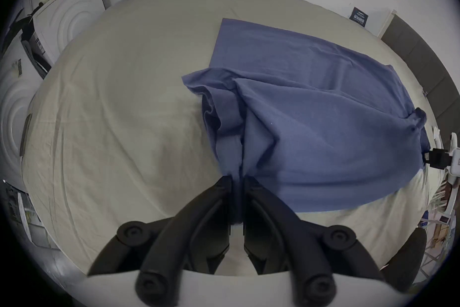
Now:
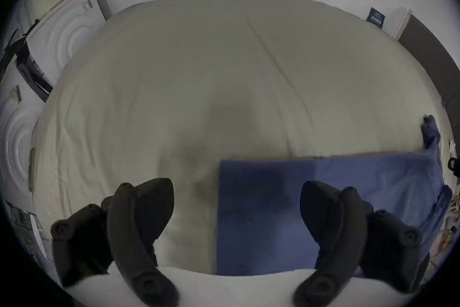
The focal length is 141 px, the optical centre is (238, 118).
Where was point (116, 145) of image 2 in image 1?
[123, 79]
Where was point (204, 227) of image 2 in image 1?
[183, 120]
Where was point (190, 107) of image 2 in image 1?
[184, 53]
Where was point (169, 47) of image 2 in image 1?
[170, 23]
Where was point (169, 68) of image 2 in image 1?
[169, 35]
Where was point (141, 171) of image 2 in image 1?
[142, 90]
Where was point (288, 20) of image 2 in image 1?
[266, 10]
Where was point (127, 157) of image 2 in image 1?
[132, 84]
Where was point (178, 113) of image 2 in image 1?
[175, 56]
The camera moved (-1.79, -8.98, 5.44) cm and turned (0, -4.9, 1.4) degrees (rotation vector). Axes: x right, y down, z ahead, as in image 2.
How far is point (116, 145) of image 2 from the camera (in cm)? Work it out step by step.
Same point in image 1: (123, 79)
Lens distortion: too large to triangulate
Depth: about 12.8 cm
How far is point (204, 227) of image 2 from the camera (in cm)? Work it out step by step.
Same point in image 1: (183, 120)
Lens distortion: too large to triangulate
Depth: about 9.6 cm
